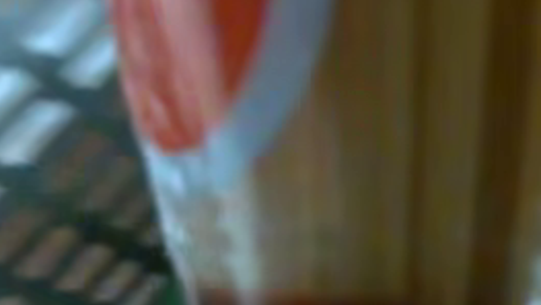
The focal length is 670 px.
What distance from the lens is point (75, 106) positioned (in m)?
0.258

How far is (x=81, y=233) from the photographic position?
29.2cm

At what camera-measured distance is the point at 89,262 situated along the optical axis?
30.2 cm

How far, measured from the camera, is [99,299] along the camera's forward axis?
317 millimetres

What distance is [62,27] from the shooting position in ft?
0.783

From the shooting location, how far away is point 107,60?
25.7cm

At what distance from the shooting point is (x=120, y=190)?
0.293 meters

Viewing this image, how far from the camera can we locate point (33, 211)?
26.9cm

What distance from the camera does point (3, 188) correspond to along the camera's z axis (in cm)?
25.5
